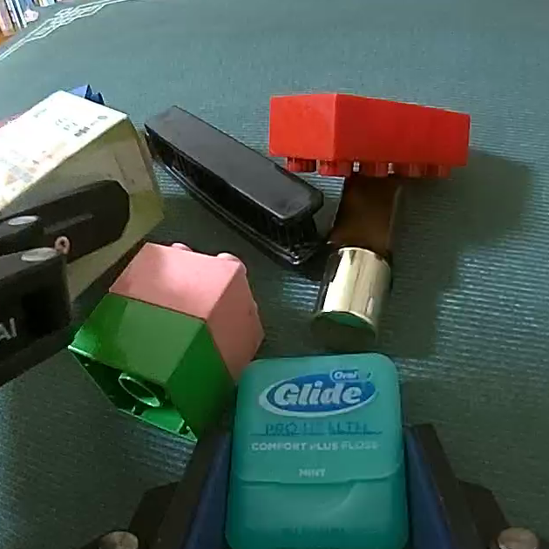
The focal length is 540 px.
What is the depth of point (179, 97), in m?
0.27
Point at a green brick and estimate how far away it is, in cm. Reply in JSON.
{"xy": [152, 362], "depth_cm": 11.8}
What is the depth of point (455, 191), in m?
0.19
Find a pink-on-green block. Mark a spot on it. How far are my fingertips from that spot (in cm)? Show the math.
Where the fingertips would meet: at (319, 455), depth ~ 12.9 cm
Pink-on-green block: at (177, 279), depth ~ 13.2 cm
Ahead = object depth - fingertip depth = 13.2 - 12.9 = 0.3 cm
Right of the fingertips ~ -3.6 cm
Down from the fingertips ~ -4.4 cm
Distance = sqrt(ahead**2 + right**2 + down**2) = sqrt(0.3**2 + (-3.6)**2 + (-4.4)**2) = 5.7 cm
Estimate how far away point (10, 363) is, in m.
0.09
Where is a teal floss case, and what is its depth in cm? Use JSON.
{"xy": [317, 483], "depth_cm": 10.9}
